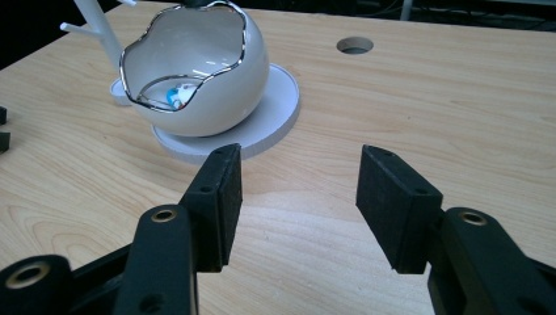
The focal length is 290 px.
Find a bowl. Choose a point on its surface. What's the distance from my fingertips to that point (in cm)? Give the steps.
Where the fingertips would meet: at (300, 173), depth: about 11.2 cm
Bowl: at (193, 64), depth: about 31.0 cm
Ahead = object depth - fingertip depth = 31.0 - 11.2 = 19.8 cm
Right of the fingertips: about -10.0 cm
Down from the fingertips: about -10.7 cm
Total distance = sqrt(ahead^2 + right^2 + down^2) = sqrt(19.8^2 + (-10.0)^2 + (-10.7)^2) = 24.6 cm
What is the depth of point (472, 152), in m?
0.250
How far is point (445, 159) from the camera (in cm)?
24.9
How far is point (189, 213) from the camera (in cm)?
7.3
